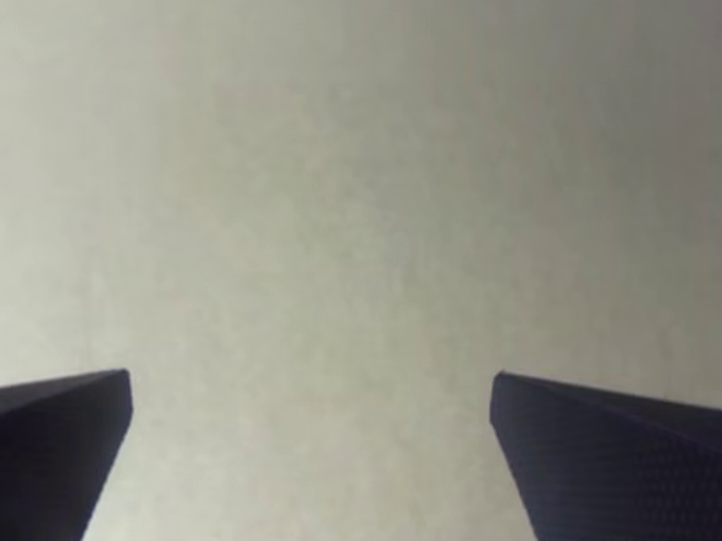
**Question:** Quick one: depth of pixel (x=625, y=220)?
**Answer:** 36.6 cm

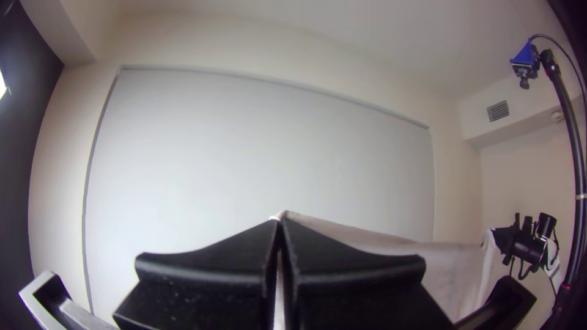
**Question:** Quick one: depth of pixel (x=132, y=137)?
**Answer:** 75.6 cm

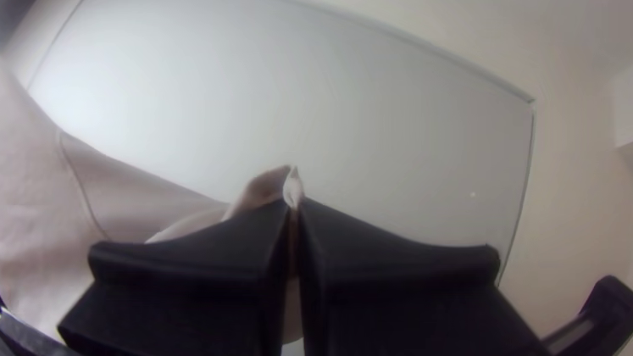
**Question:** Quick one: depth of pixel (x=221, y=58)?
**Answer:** 75.1 cm

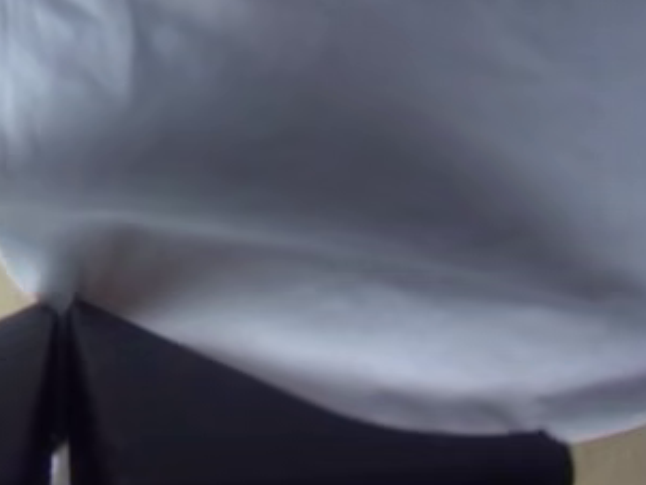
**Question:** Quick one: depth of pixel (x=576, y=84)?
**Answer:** 26.2 cm

